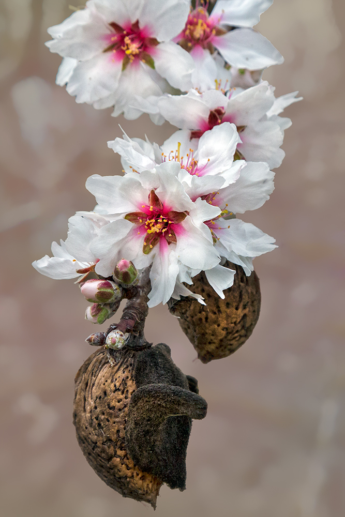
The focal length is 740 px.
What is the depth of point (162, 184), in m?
0.155
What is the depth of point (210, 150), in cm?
17.0
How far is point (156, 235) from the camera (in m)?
0.163
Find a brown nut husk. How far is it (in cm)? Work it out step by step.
Pixel: (135, 419)
Edges: (126, 348), (152, 506)
Size in the image = √((152 - 126)² + (506 - 348)²) = 160 px
Real size ≈ 3.6 cm
Depth = focal length · real size / size in the image = 740 · 3.6 / 160 = 16.6 cm
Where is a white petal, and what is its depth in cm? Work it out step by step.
Pixel: (247, 49)
Edges: (214, 40), (283, 60)
Size in the image = √((283 - 214)² + (60 - 40)²) = 72 px
Real size ≈ 1.8 cm
Depth = focal length · real size / size in the image = 740 · 1.8 / 72 = 18.5 cm
